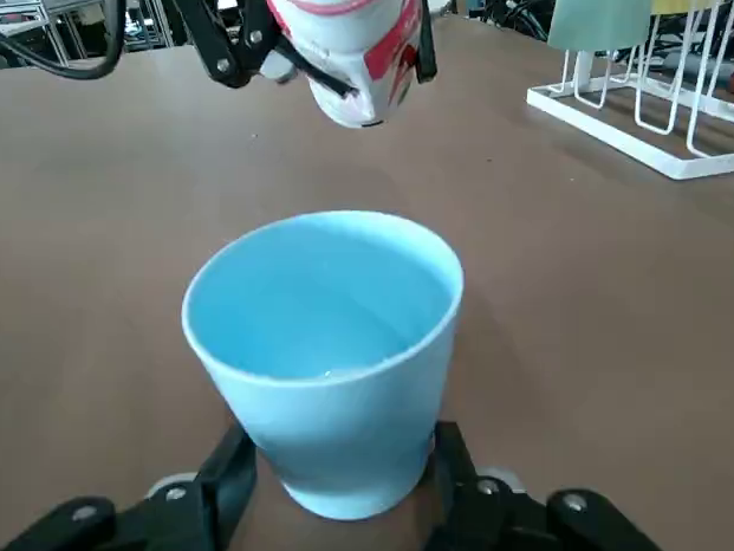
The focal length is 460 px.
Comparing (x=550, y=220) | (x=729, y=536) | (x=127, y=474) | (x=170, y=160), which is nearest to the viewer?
(x=729, y=536)

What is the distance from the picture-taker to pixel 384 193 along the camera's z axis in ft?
1.161

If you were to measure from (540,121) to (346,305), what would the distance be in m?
0.370

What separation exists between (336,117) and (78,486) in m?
0.203

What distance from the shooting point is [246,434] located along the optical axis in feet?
0.453

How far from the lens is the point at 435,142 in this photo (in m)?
0.429

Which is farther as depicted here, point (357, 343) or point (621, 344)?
point (621, 344)

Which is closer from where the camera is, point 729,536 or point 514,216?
point 729,536

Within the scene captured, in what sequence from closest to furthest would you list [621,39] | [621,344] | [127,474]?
[127,474] < [621,344] < [621,39]

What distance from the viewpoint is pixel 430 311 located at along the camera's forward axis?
0.494 ft

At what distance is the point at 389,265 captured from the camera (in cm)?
15.7

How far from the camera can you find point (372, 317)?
17.2cm

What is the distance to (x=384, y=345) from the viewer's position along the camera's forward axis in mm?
177

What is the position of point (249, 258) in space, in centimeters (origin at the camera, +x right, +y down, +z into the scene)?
(-3.8, -0.6, 14.9)

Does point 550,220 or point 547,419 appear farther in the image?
point 550,220

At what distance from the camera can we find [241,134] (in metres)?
0.501

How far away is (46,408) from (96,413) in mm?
26

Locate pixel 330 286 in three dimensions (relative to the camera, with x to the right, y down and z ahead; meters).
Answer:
(-0.013, 0.004, 0.167)

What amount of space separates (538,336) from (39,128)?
658 millimetres

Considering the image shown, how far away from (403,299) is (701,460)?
12.2cm

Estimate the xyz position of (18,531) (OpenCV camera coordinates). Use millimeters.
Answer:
(-124, 91, 164)

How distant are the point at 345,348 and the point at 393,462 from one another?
55mm

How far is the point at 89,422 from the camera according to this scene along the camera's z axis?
200 millimetres
